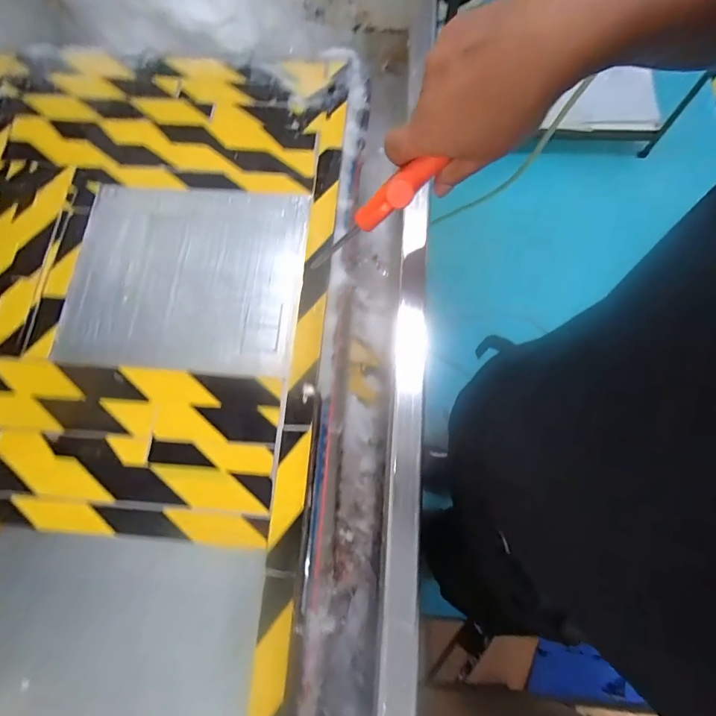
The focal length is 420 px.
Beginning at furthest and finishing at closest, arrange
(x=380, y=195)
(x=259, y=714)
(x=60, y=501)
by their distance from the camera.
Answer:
(x=60, y=501) > (x=259, y=714) > (x=380, y=195)

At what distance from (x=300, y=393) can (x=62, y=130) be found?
0.51 m

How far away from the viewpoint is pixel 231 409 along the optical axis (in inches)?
18.53

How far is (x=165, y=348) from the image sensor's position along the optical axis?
48.8 centimetres

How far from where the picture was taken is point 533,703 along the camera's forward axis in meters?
0.56

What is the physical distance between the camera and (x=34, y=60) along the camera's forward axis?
62.8 cm

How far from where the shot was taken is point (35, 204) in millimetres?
552

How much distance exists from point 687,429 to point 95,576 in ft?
1.94

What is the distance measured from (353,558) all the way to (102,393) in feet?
1.31

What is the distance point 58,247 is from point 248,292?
10.26 inches

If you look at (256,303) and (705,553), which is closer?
(705,553)

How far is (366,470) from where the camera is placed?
654 mm

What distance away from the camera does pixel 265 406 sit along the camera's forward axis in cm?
46.9

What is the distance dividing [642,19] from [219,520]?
49.4 centimetres

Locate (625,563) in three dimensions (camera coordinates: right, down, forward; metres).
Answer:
(0.234, 0.180, 0.371)

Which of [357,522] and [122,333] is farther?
[357,522]

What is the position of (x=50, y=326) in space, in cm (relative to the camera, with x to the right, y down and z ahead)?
(-36.5, -3.8, 50.4)

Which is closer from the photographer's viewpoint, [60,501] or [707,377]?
[707,377]

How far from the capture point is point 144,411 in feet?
1.54

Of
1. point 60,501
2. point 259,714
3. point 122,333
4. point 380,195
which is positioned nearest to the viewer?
point 380,195

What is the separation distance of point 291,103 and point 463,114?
16.50 inches

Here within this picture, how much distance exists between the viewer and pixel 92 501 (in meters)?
0.44

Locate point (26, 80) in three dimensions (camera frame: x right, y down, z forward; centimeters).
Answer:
(-48.3, -40.4, 61.9)
